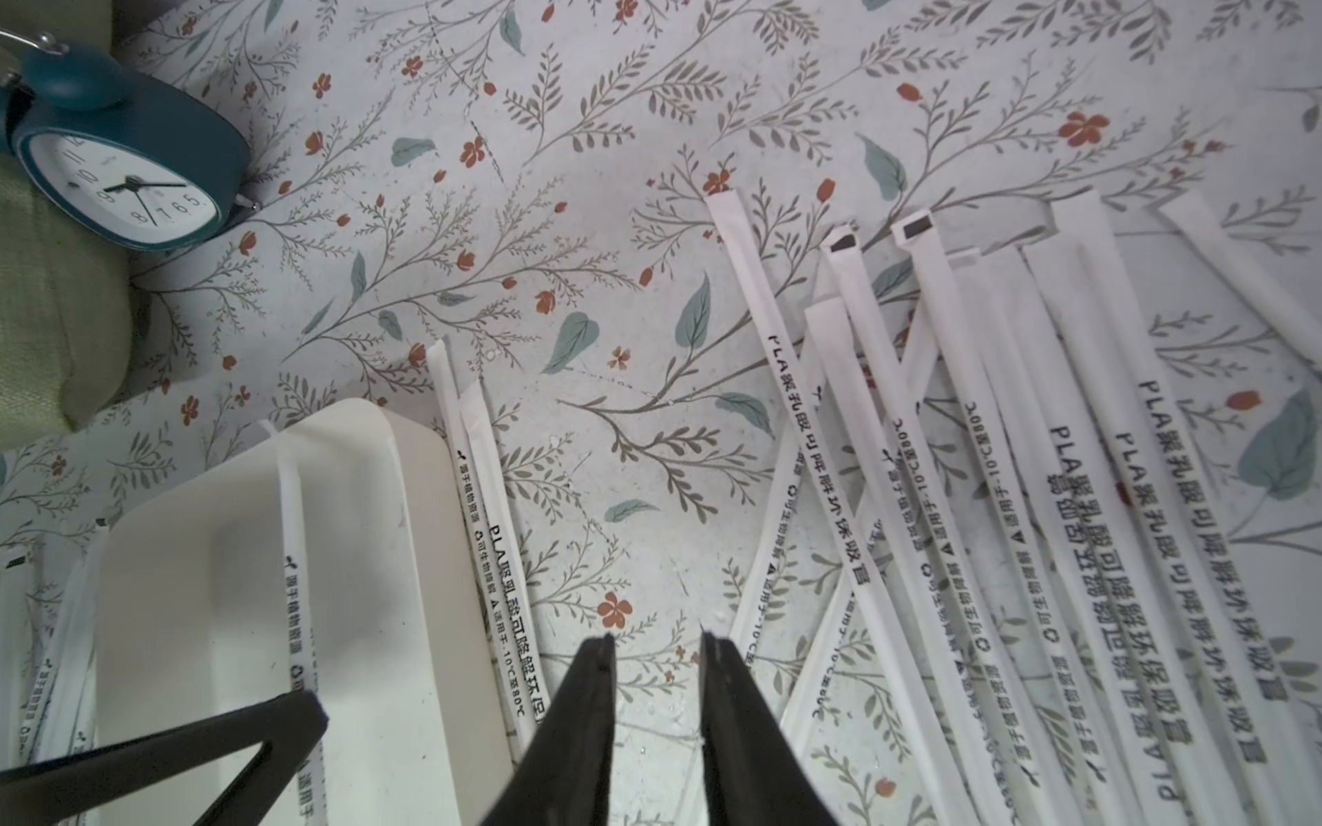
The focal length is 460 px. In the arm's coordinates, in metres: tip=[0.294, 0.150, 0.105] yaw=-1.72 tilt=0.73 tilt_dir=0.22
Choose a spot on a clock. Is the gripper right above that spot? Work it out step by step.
Clock: pixel (120, 164)
Spot straight below the gripper: (730, 594)
Offset right in the image ≈ -0.325 m
Offset up in the image ≈ 0.205 m
Image right, in the arm's axes = (cos(yaw), sin(yaw)) = (cos(-1.72), sin(-1.72)) = (-0.149, -0.989)
Image up, in the arm's axes = (-sin(yaw), cos(yaw)) = (0.989, -0.149)
Move = offset right × image right + offset up × image up = -0.325 × (-0.149, -0.989) + 0.205 × (0.989, -0.149) = (0.251, 0.291) m
Goal = tip + move = (0.294, 0.150) + (0.251, 0.291) = (0.545, 0.441) m
Distance to move = √(0.251² + 0.291²) = 0.384 m
Lined up (within 0.02 m)? 0.384 ≥ 0.02, so no
